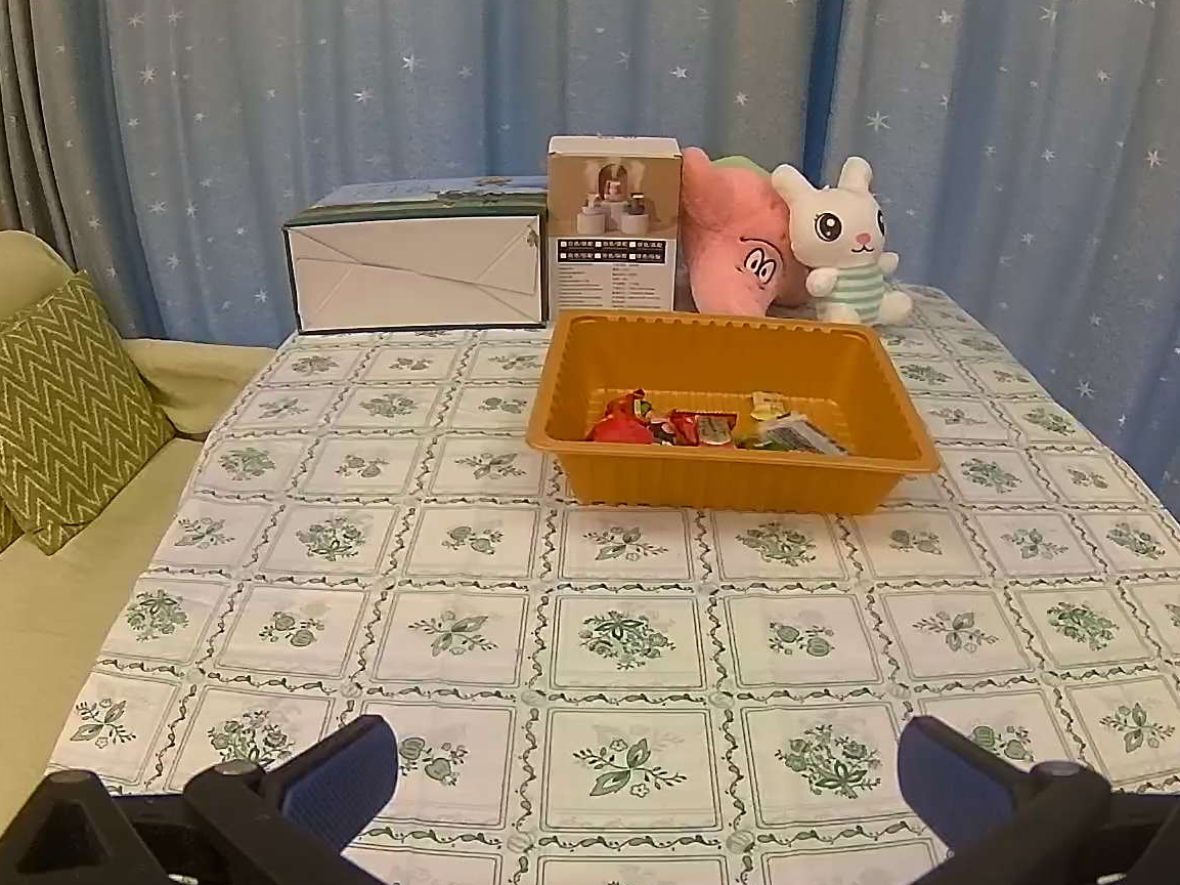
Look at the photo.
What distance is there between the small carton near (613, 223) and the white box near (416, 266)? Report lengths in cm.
20.7 cm
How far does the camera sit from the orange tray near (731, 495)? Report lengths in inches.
20.6 in
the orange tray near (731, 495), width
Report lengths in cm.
27.4 cm
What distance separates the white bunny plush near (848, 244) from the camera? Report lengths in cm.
72.6 cm
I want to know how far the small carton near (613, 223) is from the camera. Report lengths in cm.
73.1 cm
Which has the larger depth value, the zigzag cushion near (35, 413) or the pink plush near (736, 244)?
the zigzag cushion
